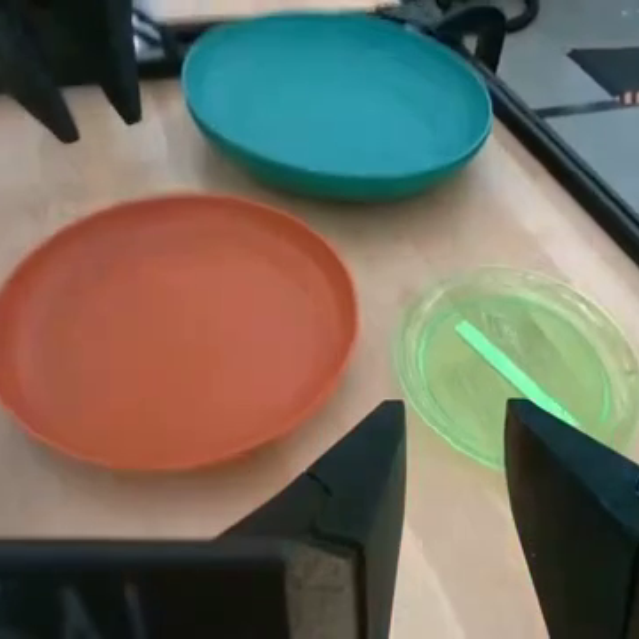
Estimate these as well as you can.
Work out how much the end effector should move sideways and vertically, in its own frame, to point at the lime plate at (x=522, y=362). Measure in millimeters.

right 69 and down 96

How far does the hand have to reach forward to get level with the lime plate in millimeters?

238

